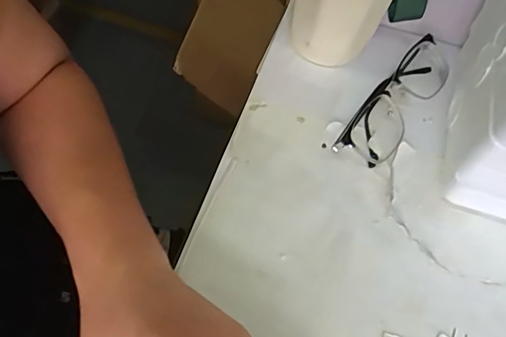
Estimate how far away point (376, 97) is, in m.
0.38
